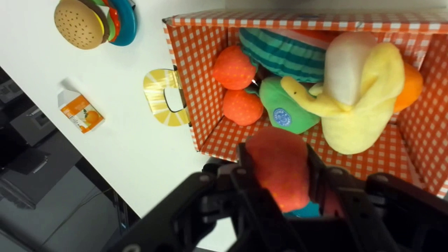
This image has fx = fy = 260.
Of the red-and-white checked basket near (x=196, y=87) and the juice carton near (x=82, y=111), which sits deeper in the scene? juice carton
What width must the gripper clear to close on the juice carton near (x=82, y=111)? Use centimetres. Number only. 5.3
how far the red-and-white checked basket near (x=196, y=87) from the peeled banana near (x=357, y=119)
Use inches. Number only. 6.8
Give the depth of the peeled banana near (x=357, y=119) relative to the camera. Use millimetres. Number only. 212
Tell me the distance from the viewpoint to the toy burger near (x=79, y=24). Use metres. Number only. 0.333
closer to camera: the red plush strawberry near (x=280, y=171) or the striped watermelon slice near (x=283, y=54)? red plush strawberry
